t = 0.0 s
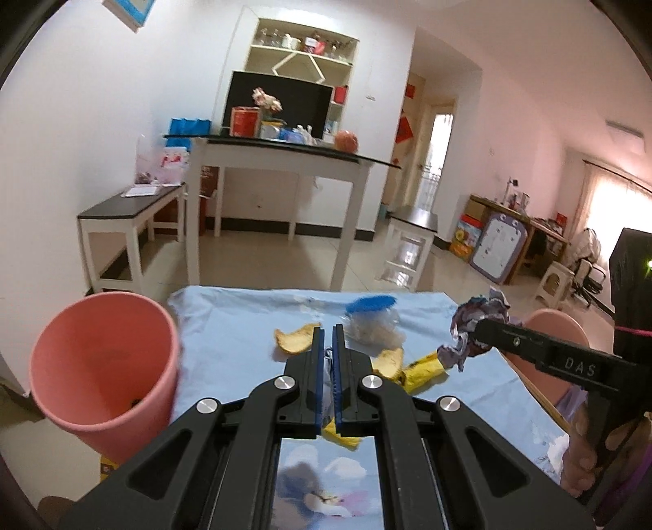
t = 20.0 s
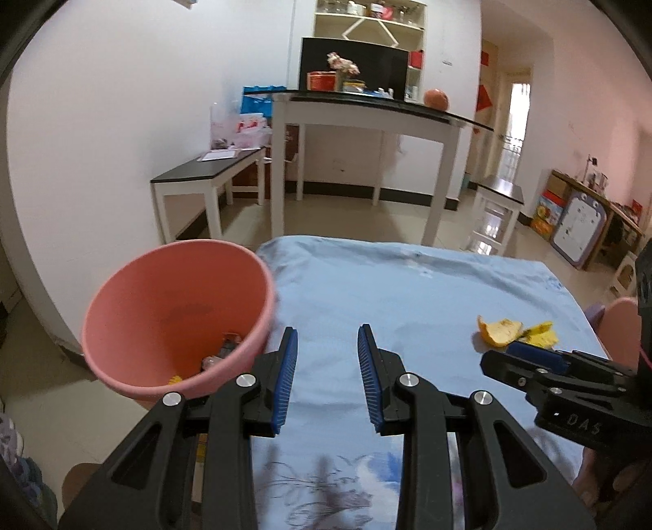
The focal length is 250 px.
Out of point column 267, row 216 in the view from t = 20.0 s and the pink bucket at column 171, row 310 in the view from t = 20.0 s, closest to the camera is the pink bucket at column 171, row 310 in the view from t = 20.0 s.
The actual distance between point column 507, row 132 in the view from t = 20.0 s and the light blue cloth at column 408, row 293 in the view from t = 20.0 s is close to 3.676 meters.
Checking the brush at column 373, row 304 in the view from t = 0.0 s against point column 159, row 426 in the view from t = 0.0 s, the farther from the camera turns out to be the brush at column 373, row 304 in the view from t = 0.0 s.
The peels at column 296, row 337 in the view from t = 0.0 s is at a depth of 0.333 meters.
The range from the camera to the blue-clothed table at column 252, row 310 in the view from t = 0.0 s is 0.367 meters.
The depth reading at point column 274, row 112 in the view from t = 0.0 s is 1.336 meters.
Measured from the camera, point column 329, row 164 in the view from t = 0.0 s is 0.834 meters away.
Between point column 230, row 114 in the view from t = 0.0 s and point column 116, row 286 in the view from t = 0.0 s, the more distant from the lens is point column 230, row 114 in the view from t = 0.0 s.
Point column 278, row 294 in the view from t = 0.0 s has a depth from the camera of 0.397 meters.
